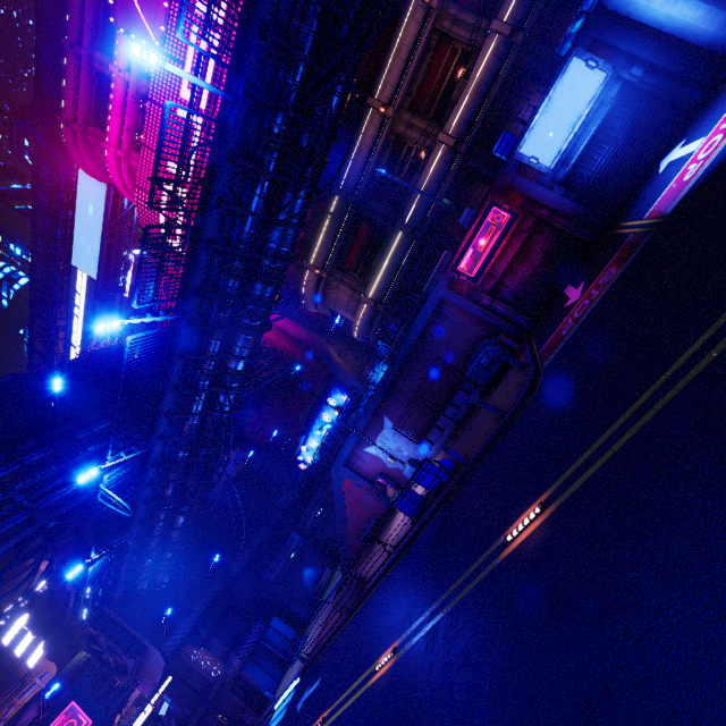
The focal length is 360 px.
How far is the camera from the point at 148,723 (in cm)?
2453

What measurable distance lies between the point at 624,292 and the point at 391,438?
561 inches

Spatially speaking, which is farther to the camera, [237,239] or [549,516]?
[237,239]

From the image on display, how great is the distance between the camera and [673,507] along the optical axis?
14.1 ft

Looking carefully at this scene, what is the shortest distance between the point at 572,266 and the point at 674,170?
5078mm

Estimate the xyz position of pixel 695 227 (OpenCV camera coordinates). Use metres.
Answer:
(7.14, -2.91, 7.78)

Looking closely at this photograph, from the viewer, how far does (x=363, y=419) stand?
2105 cm

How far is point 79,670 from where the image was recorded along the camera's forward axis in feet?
113

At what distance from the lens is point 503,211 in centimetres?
1527

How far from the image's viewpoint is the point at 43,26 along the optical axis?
104ft

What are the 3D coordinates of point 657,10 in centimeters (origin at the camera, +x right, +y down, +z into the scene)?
(895, -1071, 1104)

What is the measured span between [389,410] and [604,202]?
540 inches

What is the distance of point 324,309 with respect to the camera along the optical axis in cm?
2875

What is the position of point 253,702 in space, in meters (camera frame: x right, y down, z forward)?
(-7.54, 23.40, 25.00)

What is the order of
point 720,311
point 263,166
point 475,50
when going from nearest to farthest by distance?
point 720,311, point 263,166, point 475,50

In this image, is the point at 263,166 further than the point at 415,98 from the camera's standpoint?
No

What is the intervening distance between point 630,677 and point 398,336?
1634cm

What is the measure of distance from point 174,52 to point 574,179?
24958 millimetres

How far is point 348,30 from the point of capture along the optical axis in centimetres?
1148

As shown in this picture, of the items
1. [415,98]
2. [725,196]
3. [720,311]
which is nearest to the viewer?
[720,311]

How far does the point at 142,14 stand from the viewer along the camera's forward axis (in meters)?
22.6

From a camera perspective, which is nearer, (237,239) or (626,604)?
(626,604)

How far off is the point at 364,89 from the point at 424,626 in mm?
25921
